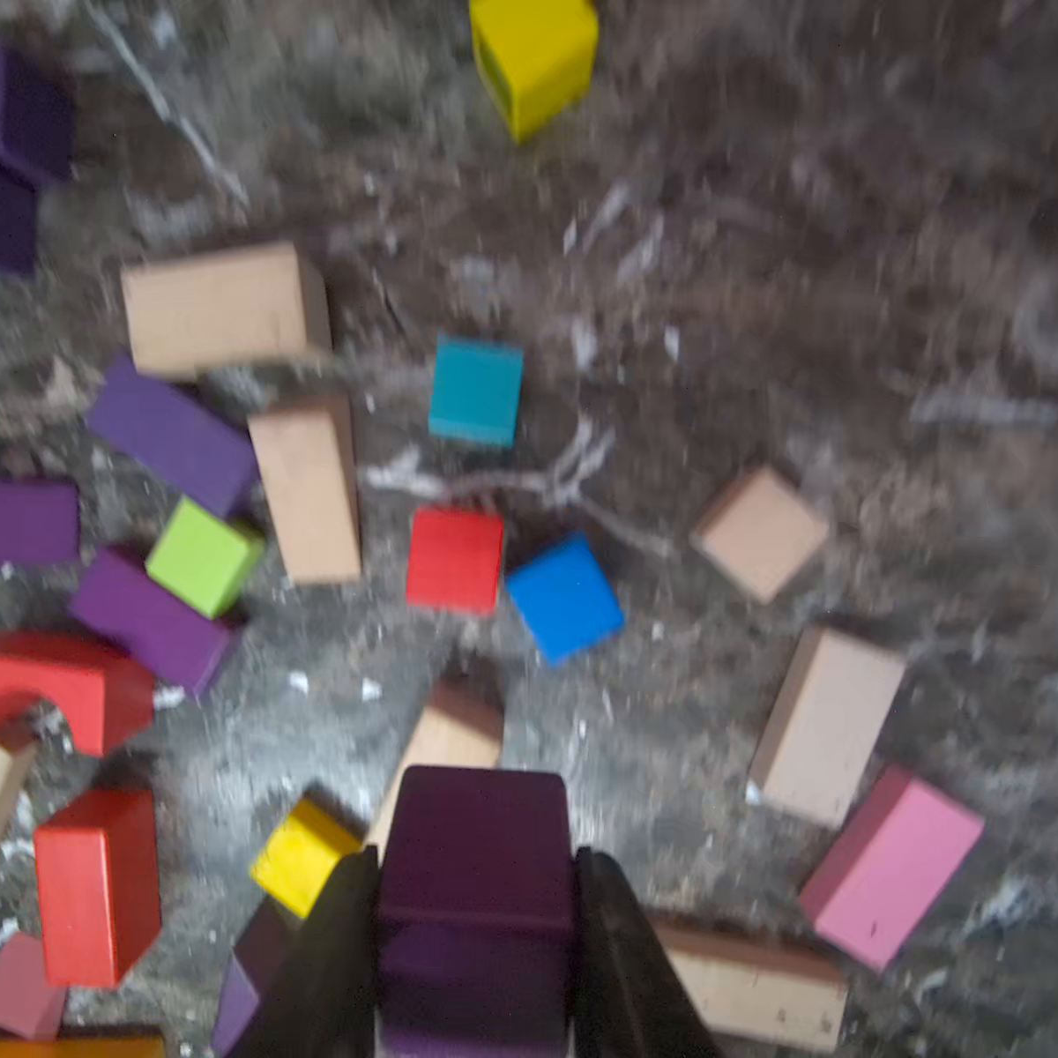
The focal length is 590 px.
<question>What is the true length of the dark purple brick near (155,424), not its size in pixels? Reply in plain English.</question>
<answer>The real-world length of the dark purple brick near (155,424) comes to approximately 6.3 cm.</answer>
<question>Could you tell me the width of the dark purple brick near (155,424)? Reply in plain English.</question>
<answer>Measured across, the dark purple brick near (155,424) comes to 2.9 cm.</answer>
